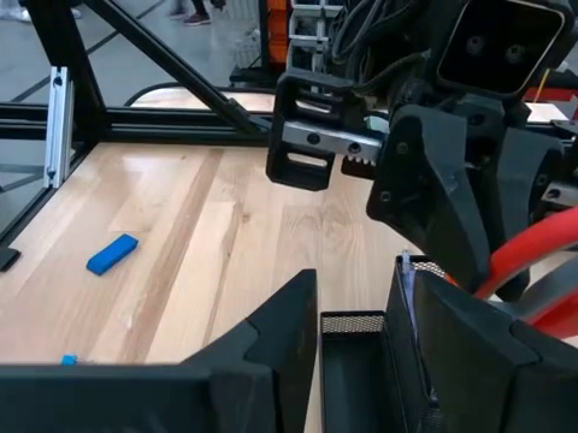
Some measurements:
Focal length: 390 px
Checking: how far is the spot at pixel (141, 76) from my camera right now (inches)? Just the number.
108.0
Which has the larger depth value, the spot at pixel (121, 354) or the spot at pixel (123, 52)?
spot at pixel (123, 52)
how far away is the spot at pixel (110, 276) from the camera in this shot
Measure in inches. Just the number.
15.4
